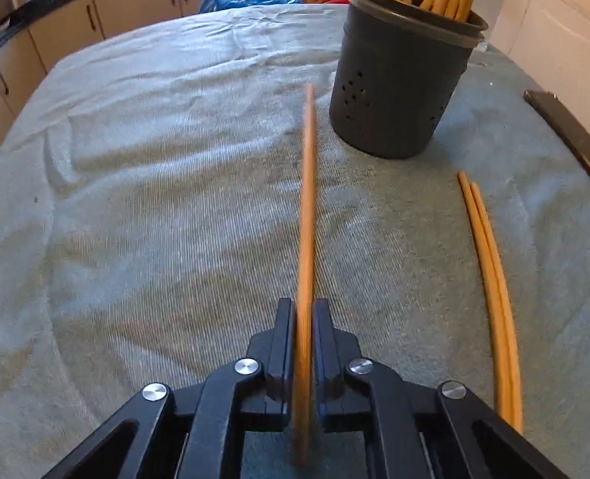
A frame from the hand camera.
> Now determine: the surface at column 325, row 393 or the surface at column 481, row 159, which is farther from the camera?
The surface at column 481, row 159
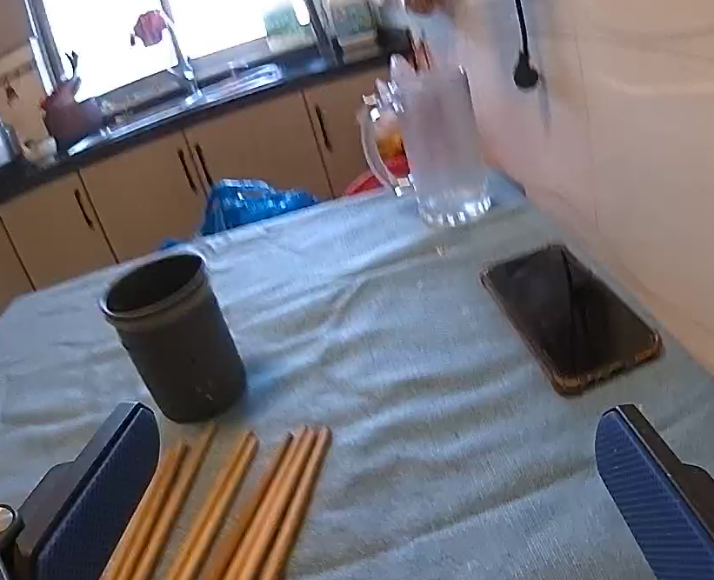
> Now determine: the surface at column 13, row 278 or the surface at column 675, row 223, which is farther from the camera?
The surface at column 13, row 278
